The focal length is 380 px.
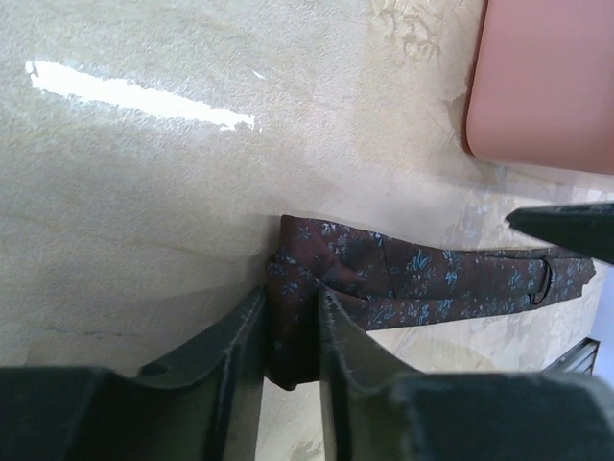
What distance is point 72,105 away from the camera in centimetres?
10.1

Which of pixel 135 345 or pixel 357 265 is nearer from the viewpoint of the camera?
pixel 135 345

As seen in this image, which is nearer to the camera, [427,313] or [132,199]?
[132,199]

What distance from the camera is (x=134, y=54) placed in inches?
4.27

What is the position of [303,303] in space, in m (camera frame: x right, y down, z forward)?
(-0.003, 0.025, 0.135)

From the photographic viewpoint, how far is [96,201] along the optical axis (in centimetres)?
11.0

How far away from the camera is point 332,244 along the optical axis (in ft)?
0.545

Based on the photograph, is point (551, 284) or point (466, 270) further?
point (551, 284)

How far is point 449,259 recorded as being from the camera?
0.771 ft

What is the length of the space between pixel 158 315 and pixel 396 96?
0.150 metres

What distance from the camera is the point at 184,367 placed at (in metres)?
0.073

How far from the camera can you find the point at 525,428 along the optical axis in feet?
0.100

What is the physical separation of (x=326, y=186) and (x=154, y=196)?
0.076m

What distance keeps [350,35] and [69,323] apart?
0.152 m

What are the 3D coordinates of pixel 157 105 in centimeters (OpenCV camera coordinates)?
(-4.8, -4.0, 11.5)

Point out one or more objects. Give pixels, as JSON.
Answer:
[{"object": "tie", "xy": [432, 279]}]

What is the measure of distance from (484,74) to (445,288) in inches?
5.22

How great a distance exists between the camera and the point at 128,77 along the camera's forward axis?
10.9 cm
